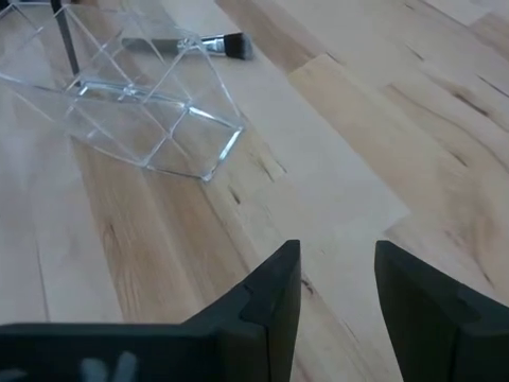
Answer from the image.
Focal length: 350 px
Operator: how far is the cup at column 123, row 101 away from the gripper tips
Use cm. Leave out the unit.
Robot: 26.7
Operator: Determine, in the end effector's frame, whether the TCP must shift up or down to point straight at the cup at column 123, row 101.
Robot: up
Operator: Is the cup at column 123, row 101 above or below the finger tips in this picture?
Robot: above
